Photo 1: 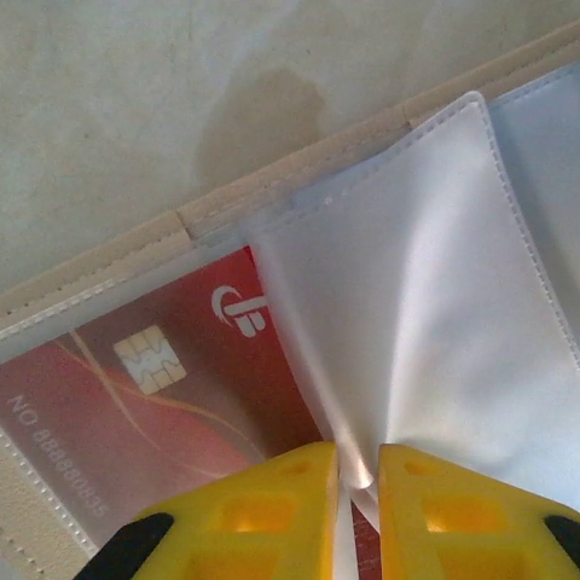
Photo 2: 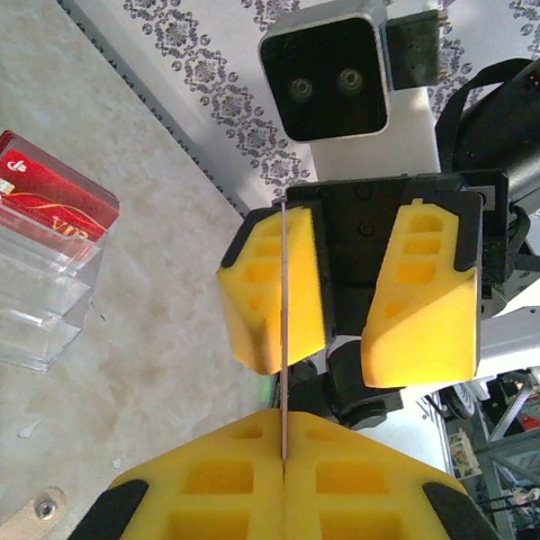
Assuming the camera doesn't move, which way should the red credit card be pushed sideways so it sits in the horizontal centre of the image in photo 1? right
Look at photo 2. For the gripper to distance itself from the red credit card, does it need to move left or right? right
